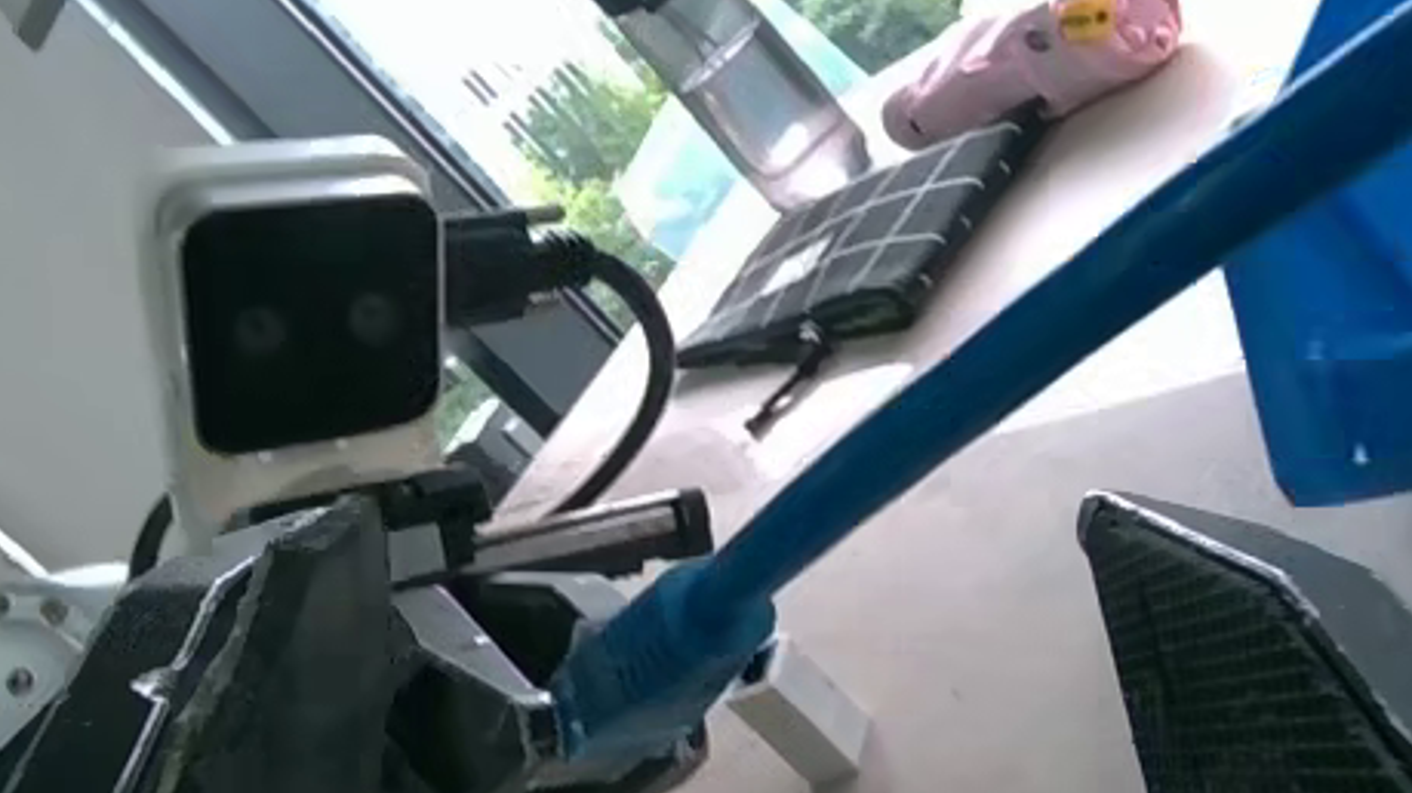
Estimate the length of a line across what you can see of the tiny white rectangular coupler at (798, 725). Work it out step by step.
Real size ≈ 2.3 cm
Opposite edges: (776, 751), (836, 684)
Apparent size = √((836 − 776)² + (751 − 684)²) = 90 px
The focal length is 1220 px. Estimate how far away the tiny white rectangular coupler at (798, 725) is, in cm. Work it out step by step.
Distance from the camera = focal length × real size ÷ apparent size = 1220 × 2.3 ÷ 90 = 31.2 cm
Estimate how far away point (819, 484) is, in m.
0.093
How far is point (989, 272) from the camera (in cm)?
49.0
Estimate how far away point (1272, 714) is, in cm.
7.3
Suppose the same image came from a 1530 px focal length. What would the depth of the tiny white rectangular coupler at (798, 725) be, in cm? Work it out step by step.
Distance from the camera = focal length × real size ÷ apparent size = 1530 × 2.3 ÷ 90 = 39.1 cm
